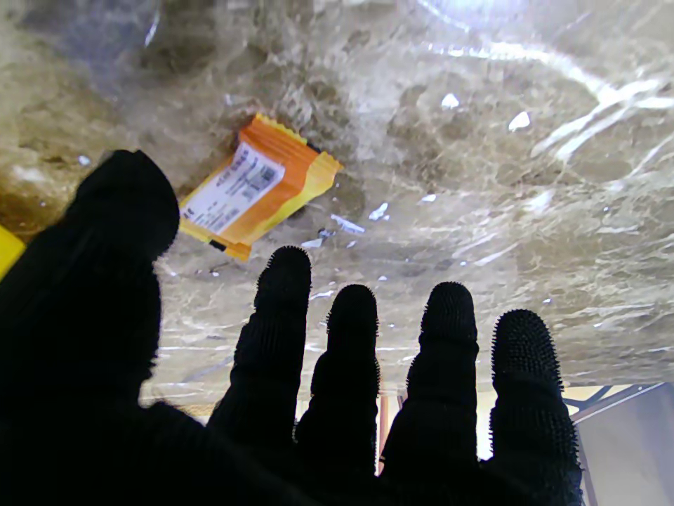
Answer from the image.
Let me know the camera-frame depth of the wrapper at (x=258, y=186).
0.127 meters

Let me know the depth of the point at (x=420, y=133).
0.125 meters

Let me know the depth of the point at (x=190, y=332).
0.271 meters

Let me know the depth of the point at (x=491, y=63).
0.106 meters

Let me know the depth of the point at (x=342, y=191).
0.145 meters

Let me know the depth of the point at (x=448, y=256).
0.193 meters

